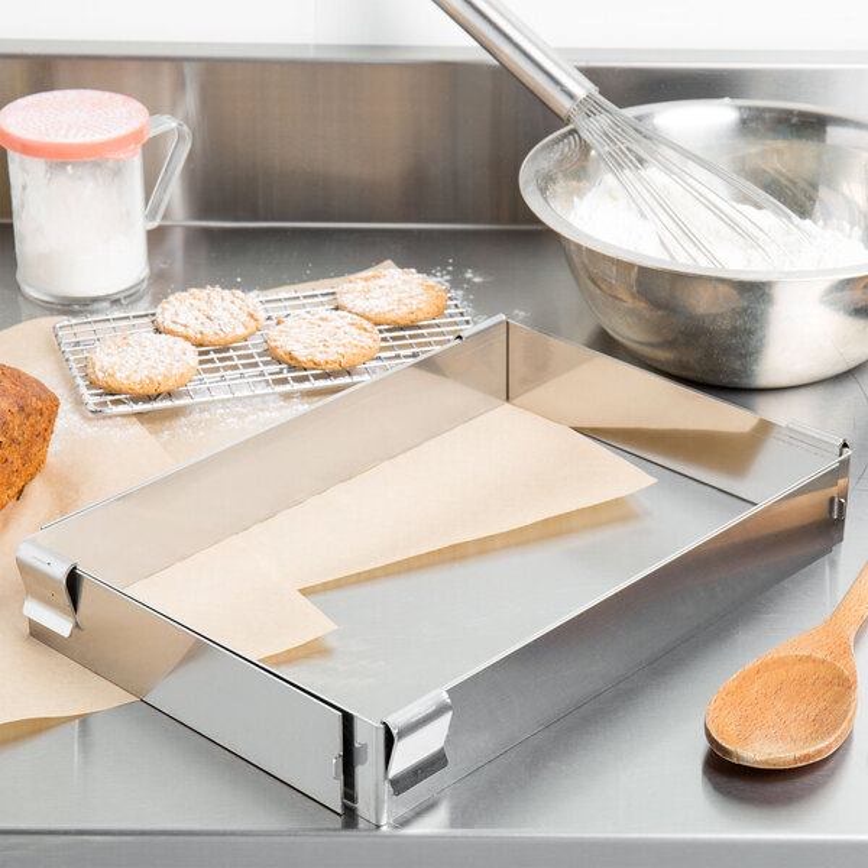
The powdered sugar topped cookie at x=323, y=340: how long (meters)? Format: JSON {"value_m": 0.07}
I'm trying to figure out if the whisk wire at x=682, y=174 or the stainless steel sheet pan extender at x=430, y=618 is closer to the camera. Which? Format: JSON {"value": "stainless steel sheet pan extender"}
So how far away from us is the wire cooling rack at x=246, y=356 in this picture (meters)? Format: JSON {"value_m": 1.43}
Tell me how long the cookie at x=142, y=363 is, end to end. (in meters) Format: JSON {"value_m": 0.07}
